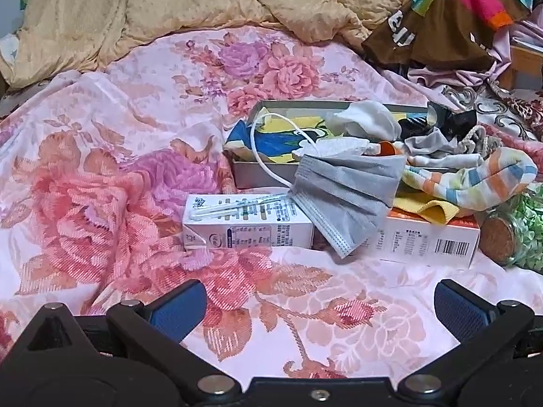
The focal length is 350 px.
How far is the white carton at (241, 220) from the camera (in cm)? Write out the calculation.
Real span ~ 10.7 cm
Endpoints: (182, 220), (309, 220)
Span in the image = 309 - 182 = 127 px
Distance from the camera = focal length * real span / span in the image = 350 * 10.7 / 127 = 29.5 cm
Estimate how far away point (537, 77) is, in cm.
64.1
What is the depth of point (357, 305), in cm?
23.3
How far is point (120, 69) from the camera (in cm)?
61.8
